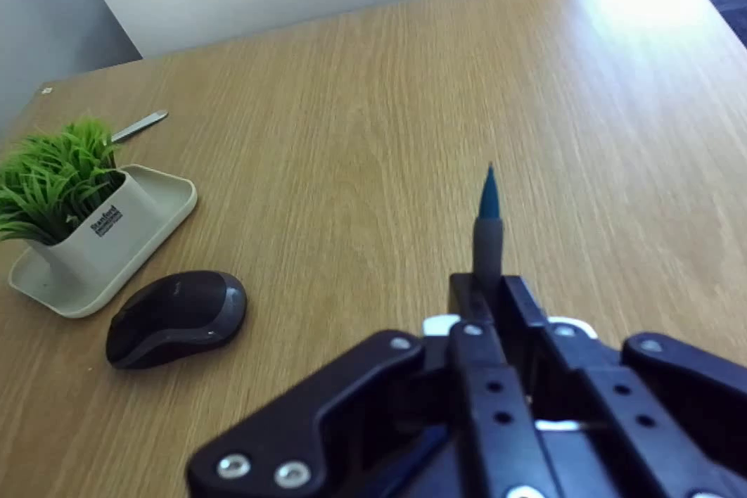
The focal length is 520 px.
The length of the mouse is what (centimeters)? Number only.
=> 9.3
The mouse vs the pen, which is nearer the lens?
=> pen
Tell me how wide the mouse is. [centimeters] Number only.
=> 5.4
